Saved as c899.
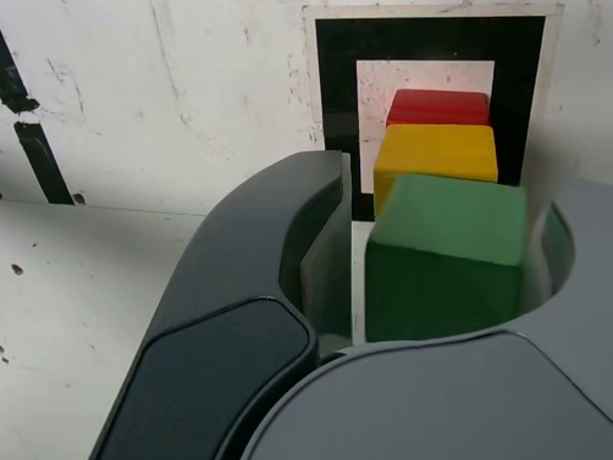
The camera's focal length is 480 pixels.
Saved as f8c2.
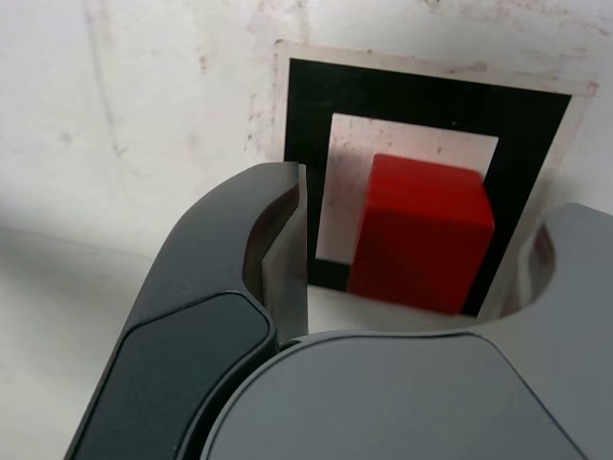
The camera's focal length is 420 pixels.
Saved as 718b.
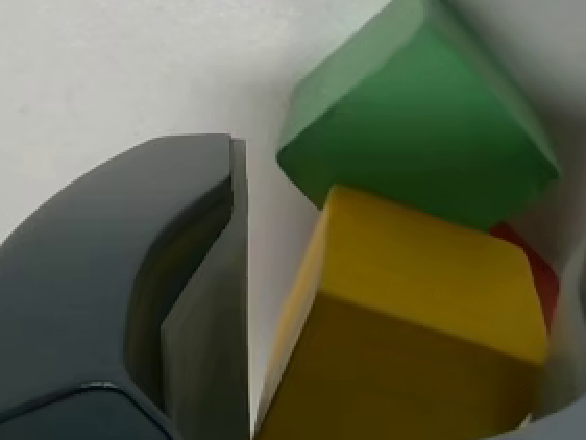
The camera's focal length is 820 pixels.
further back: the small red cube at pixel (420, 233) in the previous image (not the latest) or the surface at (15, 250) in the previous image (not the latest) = the surface at (15, 250) in the previous image (not the latest)
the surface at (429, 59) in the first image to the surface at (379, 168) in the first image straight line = 7.7 cm
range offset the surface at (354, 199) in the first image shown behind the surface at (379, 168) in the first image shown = 9.6 cm
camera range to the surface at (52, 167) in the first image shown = 29.7 cm
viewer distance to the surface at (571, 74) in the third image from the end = 19.2 cm
